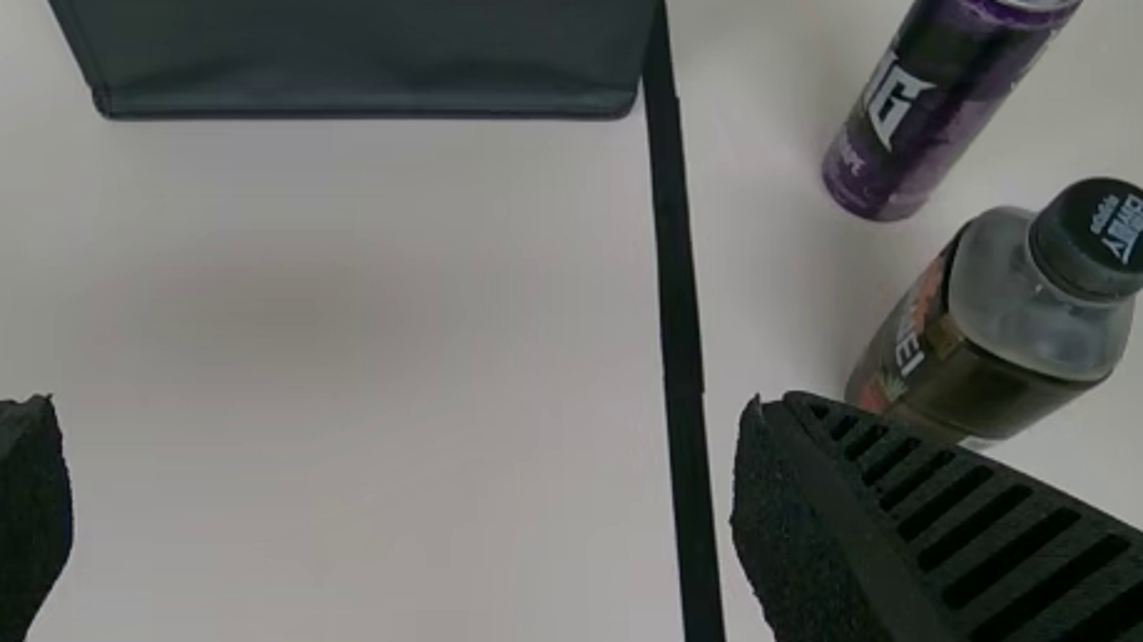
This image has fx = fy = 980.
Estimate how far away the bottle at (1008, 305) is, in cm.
34.1
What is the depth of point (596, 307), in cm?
48.8
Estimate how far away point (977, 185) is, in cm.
52.4
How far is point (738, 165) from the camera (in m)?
0.526
